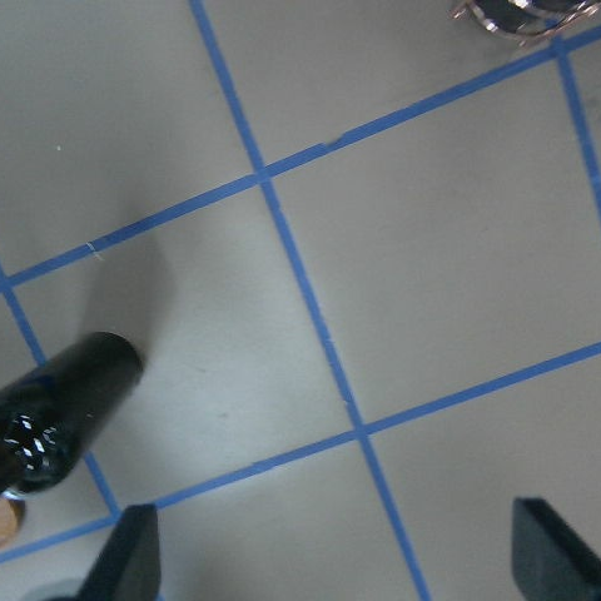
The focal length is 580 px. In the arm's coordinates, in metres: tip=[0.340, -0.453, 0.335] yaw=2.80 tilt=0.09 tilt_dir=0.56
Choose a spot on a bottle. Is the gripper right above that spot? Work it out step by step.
Bottle: pixel (33, 428)
Where the gripper would land: (325, 305)
Gap right in the image ≈ -0.174 m
Gap up in the image ≈ -0.043 m
Image right, in the arm's axes = (cos(yaw), sin(yaw)) = (cos(2.80), sin(2.80)) = (-0.942, 0.335)
Image up, in the arm's axes = (-sin(yaw), cos(yaw)) = (-0.335, -0.942)
Move = gap right × image right + gap up × image up = -0.174 × (-0.942, 0.335) + (-0.043) × (-0.335, -0.942) = (0.178, -0.018) m
Goal = tip + move = (0.340, -0.453) + (0.178, -0.018) = (0.518, -0.471) m
Length of the move = √(0.178² + (-0.018)²) = 0.179 m
Lined up (within 0.02 m)? 0.179 ≥ 0.02, so no
